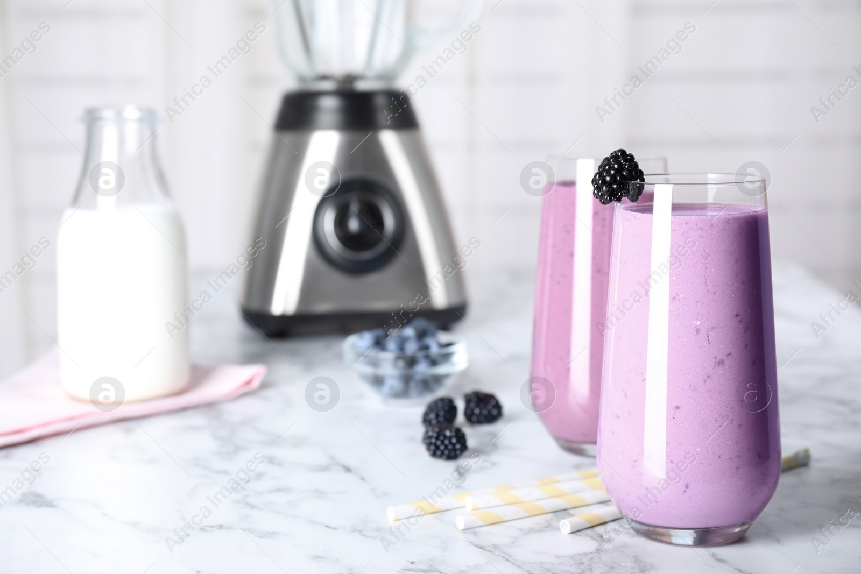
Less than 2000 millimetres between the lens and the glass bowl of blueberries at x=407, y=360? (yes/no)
Yes
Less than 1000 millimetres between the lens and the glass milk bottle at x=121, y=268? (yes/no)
Yes
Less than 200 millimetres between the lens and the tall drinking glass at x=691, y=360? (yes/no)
No
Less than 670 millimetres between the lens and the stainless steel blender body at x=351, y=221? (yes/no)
No
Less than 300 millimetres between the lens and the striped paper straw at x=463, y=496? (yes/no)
No
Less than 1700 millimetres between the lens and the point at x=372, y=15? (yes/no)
Yes
